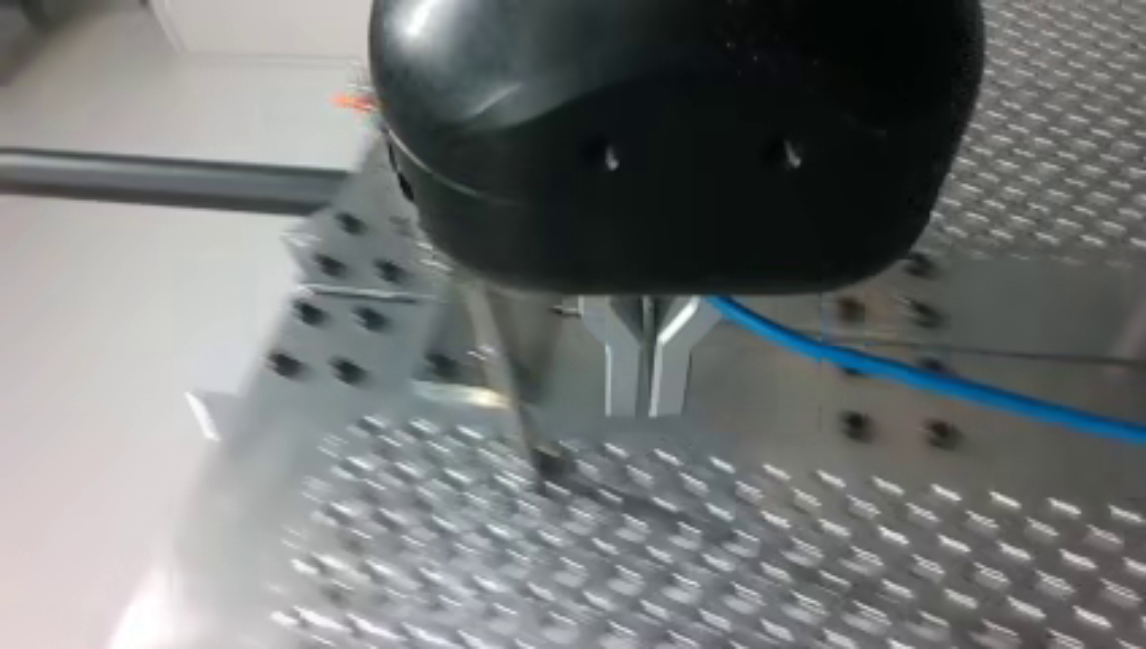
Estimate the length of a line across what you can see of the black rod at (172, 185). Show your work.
Actual size ≈ 2.6 cm
Edge pixels: (171, 204), (174, 161)
Size in pixels = √((174 - 171)² + (204 - 161)²) = 43 px
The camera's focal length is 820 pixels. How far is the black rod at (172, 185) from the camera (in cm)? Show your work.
Depth = focal length × actual size / size in pixels = 820 × 2.6 / 43 = 49.6 cm
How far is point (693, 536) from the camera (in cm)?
29.6
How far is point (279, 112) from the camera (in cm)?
166.0
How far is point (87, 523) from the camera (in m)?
1.204
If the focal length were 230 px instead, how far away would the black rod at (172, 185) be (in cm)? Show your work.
Depth = focal length × actual size / size in pixels = 230 × 2.6 / 43 = 13.9 cm
